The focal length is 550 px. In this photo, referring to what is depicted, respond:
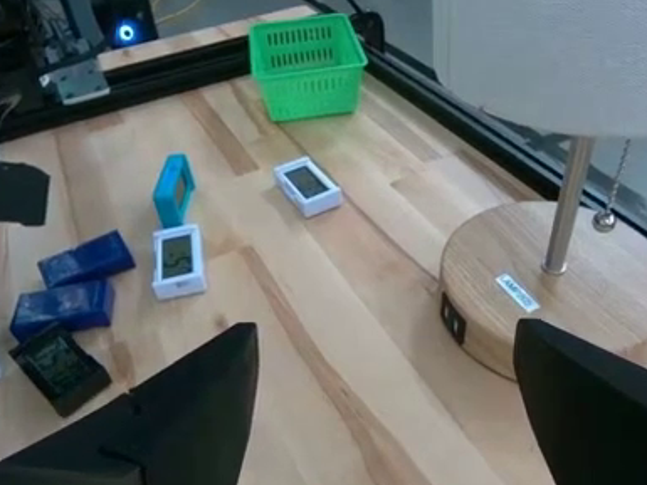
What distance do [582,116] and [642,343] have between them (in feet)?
0.534

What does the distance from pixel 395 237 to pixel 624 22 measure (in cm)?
26.5

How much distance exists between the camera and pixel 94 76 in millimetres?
628

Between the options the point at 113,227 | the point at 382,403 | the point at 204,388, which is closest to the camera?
the point at 204,388

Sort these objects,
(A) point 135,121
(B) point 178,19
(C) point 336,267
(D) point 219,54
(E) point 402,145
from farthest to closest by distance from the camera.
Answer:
(B) point 178,19 → (D) point 219,54 → (A) point 135,121 → (E) point 402,145 → (C) point 336,267

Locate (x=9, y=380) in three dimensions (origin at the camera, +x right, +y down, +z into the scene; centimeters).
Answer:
(-20.1, 8.9, 35.3)

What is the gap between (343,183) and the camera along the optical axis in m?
0.483

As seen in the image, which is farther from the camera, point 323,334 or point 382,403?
point 323,334

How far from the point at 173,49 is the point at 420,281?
1.628 feet

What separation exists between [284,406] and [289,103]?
0.339 meters

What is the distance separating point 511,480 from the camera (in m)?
0.274

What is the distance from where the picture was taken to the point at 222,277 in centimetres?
40.8

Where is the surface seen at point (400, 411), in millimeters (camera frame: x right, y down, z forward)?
(45, 98, 310)

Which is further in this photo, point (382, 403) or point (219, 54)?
point (219, 54)

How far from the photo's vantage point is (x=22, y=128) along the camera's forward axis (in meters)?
0.600

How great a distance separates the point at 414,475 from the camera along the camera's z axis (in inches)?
11.05

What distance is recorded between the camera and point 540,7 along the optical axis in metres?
0.182

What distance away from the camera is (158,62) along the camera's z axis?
67.3cm

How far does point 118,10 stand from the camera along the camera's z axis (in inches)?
82.66

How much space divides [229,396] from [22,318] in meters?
0.341

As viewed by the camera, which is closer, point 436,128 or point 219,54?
point 436,128

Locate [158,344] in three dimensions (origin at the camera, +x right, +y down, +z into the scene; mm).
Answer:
(-109, 68, 365)

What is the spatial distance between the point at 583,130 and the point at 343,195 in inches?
11.21
